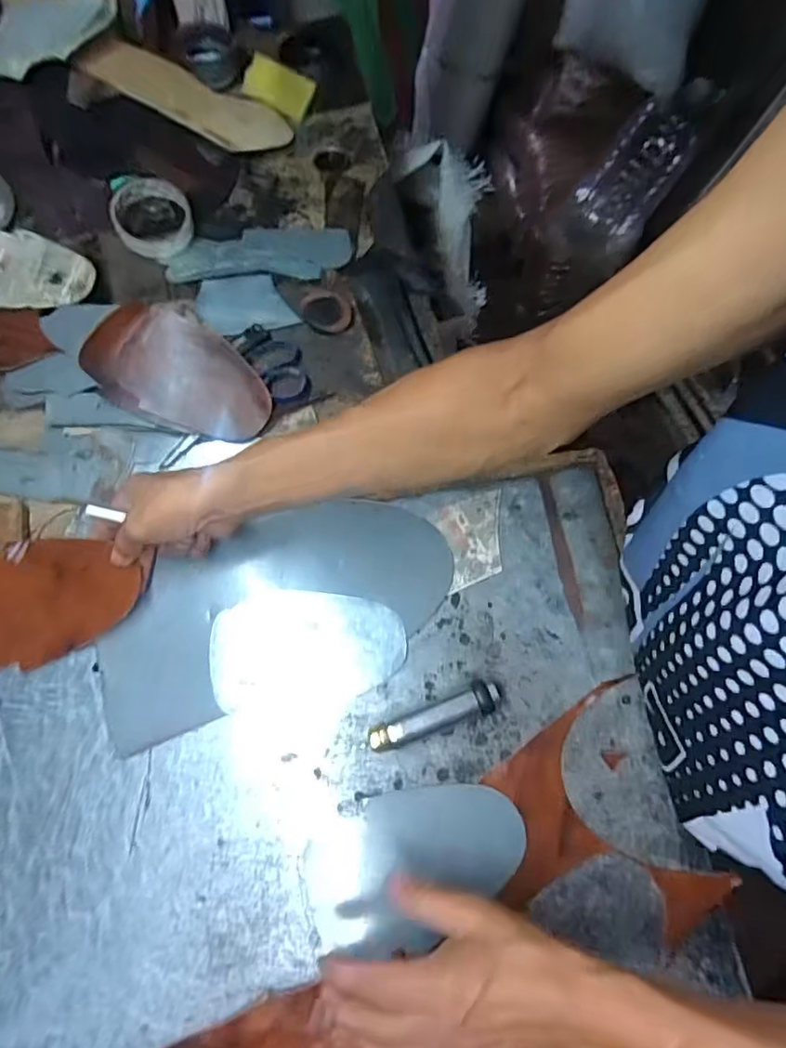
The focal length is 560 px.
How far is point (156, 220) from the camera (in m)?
0.62
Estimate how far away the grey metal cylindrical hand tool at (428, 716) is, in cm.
44.5
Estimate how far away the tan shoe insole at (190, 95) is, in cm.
68.6
